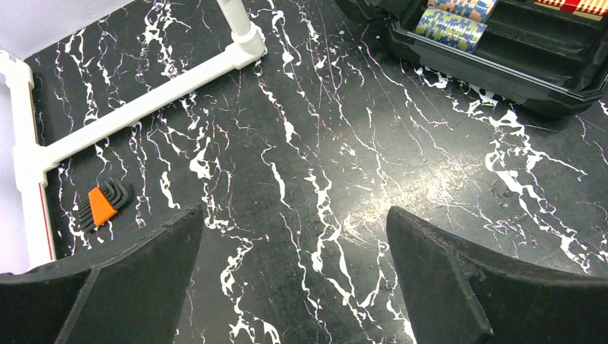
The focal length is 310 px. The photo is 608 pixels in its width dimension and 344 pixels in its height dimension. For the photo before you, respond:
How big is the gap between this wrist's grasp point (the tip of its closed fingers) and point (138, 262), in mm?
75

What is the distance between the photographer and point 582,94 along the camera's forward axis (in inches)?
11.16

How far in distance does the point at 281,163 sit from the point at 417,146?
0.16m

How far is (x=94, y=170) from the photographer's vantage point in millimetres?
439

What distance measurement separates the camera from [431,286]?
0.10 meters

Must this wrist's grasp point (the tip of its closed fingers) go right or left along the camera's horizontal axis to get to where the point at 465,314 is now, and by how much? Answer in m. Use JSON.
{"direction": "right", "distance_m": 0.046}

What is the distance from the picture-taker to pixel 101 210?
40.6cm

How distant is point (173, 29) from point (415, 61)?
1.206ft

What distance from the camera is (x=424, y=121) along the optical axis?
357mm

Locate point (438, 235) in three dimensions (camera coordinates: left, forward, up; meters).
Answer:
(-0.046, 0.102, -0.020)

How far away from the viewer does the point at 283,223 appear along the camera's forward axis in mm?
358

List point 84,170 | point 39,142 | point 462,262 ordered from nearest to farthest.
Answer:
1. point 462,262
2. point 84,170
3. point 39,142

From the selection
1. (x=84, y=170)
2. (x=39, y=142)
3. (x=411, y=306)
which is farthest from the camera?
(x=39, y=142)

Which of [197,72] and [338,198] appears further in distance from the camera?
[197,72]

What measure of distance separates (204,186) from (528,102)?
1.244ft

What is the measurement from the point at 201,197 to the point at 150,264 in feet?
0.99

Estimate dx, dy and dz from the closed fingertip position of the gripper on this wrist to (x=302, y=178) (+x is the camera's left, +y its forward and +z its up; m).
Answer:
(-0.007, 0.220, 0.014)

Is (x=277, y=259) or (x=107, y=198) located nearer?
(x=277, y=259)

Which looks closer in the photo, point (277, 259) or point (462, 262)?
point (462, 262)

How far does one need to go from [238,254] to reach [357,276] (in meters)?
0.14

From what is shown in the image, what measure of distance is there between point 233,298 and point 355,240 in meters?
0.15

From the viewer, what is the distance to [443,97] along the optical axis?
0.36 meters

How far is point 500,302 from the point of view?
66 mm

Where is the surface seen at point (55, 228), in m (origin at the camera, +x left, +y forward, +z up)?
(0.336, 0.424, -0.075)

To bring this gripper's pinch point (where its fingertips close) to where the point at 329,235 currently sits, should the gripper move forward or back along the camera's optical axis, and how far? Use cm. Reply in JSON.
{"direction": "forward", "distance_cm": 19.4}

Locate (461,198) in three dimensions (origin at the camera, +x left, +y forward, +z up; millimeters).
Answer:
(-172, 325, -25)

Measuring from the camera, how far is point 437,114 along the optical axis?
14.01 inches
